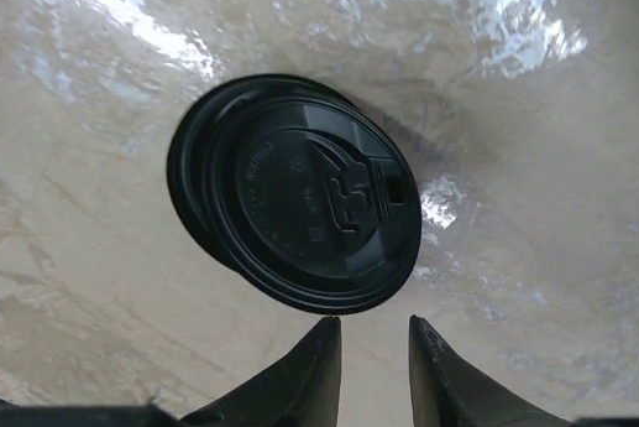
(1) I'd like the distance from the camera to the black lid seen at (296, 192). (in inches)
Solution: In this image, the depth of the black lid seen at (296, 192) is roughly 7.8 in.
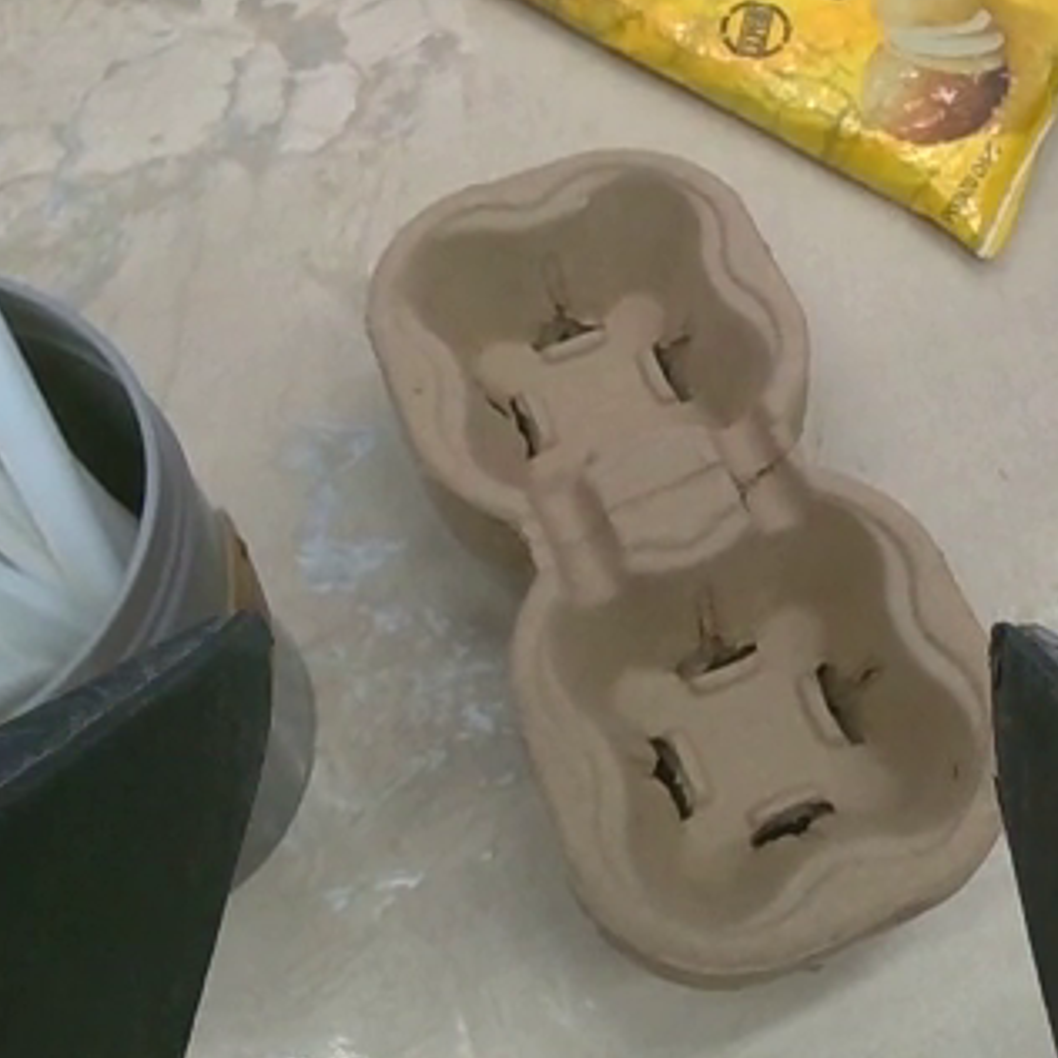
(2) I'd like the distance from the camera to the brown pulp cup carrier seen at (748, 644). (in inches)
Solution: In this image, the depth of the brown pulp cup carrier seen at (748, 644) is roughly 13.3 in.
